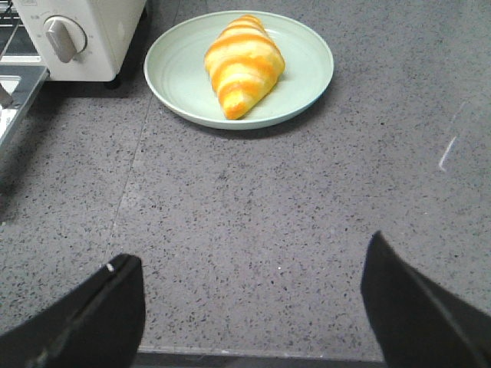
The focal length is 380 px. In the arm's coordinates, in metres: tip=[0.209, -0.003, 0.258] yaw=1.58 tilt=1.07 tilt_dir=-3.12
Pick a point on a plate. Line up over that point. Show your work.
Plate: at (307, 46)
Spot straight below the gripper: below the image
Error right in the image ≈ 0.065 m
Error up in the image ≈ 0.339 m
Image right, in the arm's axes = (cos(yaw), sin(yaw)) = (cos(1.58), sin(1.58)) = (-0.009, 1.000)
Image up, in the arm's axes = (-sin(yaw), cos(yaw)) = (-1.000, -0.009)
Move = error right * image right + error up * image up = 0.065 * (-0.009, 1.000) + 0.339 * (-1.000, -0.009) = (-0.340, 0.062) m
Goal = tip + move = (0.209, -0.003) + (-0.340, 0.062) = (-0.131, 0.059) m
Distance to move = sqrt((-0.340)^2 + 0.062^2) = 0.346 m
Already lined up (within 0.02 m)? 0.346 >= 0.02, so no
